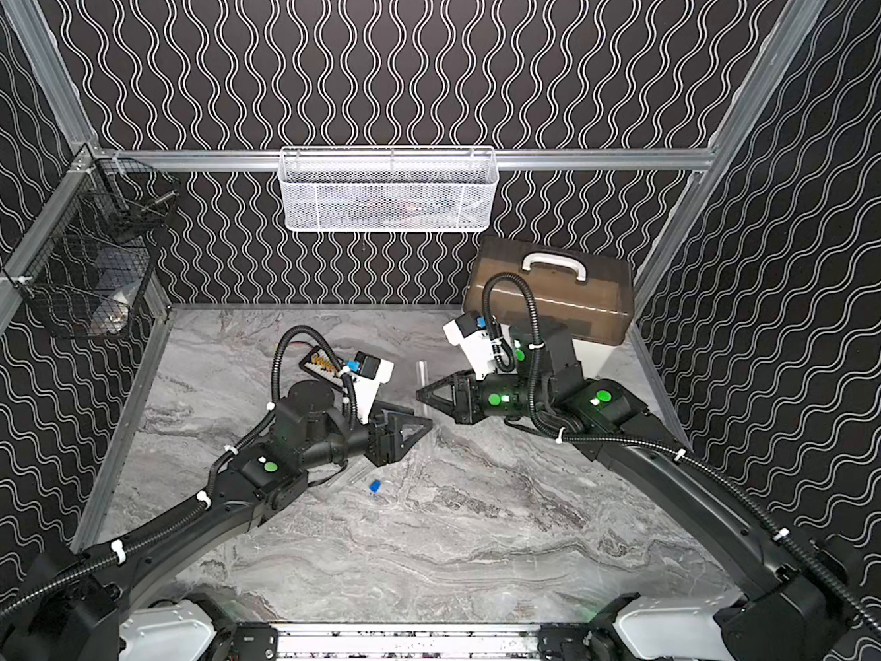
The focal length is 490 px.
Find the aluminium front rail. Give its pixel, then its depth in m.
(305, 656), 0.772 m
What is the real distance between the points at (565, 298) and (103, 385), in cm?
95.1
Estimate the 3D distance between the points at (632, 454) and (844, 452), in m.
0.43
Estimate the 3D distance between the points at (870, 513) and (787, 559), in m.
0.38
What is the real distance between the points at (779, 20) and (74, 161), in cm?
121.8
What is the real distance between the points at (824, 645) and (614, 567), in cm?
43.1
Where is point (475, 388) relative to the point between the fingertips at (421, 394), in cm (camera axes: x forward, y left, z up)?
-7.9, -6.4, 1.3
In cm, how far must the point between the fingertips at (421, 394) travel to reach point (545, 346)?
22.4
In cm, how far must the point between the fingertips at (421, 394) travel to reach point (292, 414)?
23.1
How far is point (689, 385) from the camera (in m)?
1.04
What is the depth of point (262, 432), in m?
0.63
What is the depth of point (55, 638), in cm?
43.2
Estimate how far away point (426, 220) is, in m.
0.92
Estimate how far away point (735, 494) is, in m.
0.46
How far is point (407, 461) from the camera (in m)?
0.97
